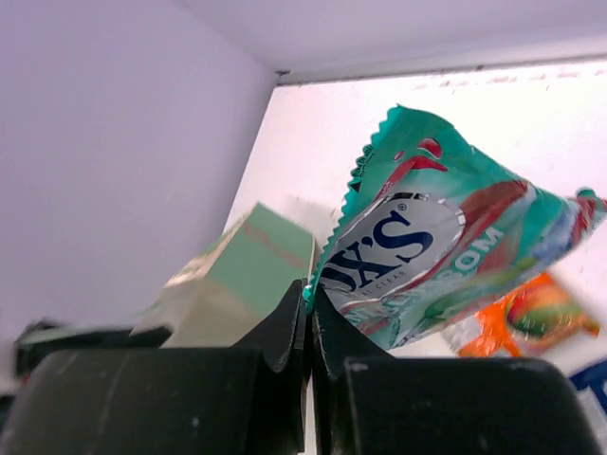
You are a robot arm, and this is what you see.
Input: Is point (x=154, y=263) more distant from the camera than 20 inches?
Output: Yes.
Input: Is the teal packet at (x=427, y=257) more distant from the camera than 3 inches?
Output: Yes.
Input: What's the camera depth reading for point (x=459, y=194)? In inches, please.
Output: ~5 inches.
